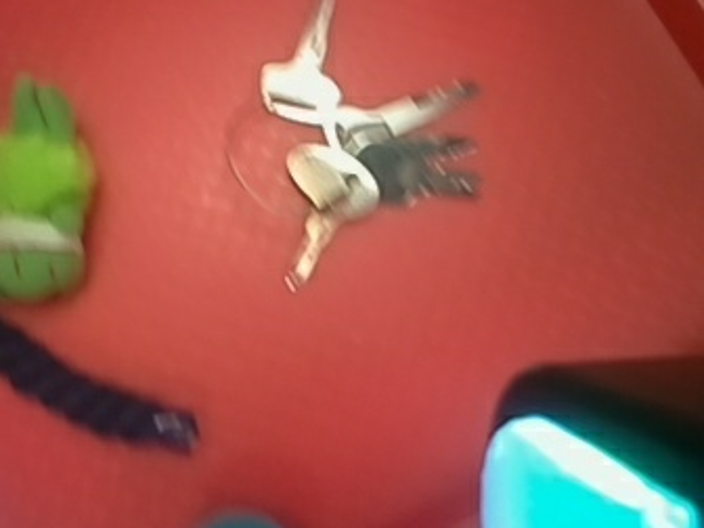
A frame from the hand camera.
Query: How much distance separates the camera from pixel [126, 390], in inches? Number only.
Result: 9.4
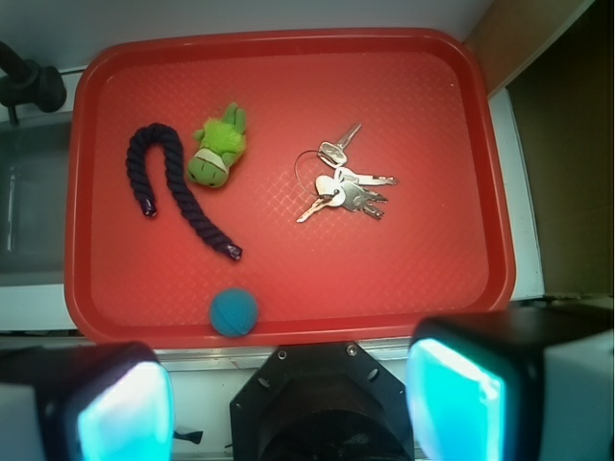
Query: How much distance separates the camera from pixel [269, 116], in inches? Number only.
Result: 12.0
